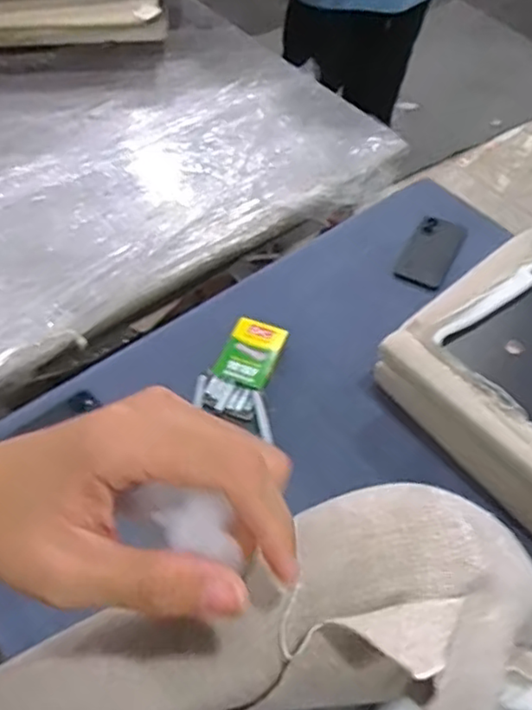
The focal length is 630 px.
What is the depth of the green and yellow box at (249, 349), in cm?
92.9
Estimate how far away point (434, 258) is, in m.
1.061
